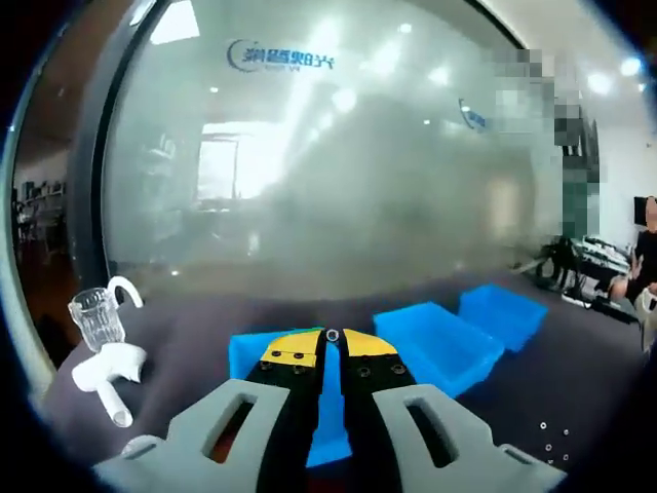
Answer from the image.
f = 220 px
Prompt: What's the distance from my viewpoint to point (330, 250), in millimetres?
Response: It's about 459 mm away.

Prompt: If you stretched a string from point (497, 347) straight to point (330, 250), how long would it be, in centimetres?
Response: It's about 36.1 cm.

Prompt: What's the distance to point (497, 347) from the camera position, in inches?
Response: Maybe 7.6 in.

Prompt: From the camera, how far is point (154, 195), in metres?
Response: Its depth is about 0.318 m.

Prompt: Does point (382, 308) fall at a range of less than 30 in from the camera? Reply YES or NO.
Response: YES

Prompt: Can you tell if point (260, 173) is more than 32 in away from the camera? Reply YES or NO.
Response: NO

